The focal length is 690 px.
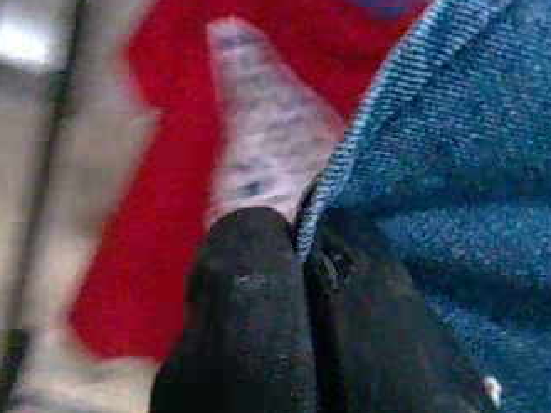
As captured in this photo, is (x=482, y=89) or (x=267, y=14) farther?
(x=267, y=14)

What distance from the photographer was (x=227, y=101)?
64.3 cm

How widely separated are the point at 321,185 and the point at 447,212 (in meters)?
0.025

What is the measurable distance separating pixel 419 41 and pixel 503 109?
1.6 centimetres

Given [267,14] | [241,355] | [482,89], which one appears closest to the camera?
[241,355]

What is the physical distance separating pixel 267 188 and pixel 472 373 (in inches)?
21.96

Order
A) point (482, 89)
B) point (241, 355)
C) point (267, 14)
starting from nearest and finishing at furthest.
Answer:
point (241, 355), point (482, 89), point (267, 14)

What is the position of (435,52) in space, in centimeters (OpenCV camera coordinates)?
(2.1, -2.0, 9.1)

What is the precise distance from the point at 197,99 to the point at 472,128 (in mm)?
578

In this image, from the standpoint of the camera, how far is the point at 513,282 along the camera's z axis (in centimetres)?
10.5

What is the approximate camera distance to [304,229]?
8.4cm

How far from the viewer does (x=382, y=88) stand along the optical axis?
9.1cm

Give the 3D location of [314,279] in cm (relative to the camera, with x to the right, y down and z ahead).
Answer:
(0.4, 0.8, 7.8)

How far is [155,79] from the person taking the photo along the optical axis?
26.70 inches

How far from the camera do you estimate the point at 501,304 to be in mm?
107

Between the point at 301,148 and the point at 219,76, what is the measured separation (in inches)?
4.47

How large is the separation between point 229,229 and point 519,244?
0.147ft

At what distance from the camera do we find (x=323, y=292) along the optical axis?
0.246ft

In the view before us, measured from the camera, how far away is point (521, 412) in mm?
112

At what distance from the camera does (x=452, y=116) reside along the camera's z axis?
95mm

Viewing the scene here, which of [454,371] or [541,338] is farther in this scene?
[541,338]

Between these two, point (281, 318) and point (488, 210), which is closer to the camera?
point (281, 318)

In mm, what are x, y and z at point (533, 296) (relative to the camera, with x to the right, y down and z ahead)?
(39, 14, 106)
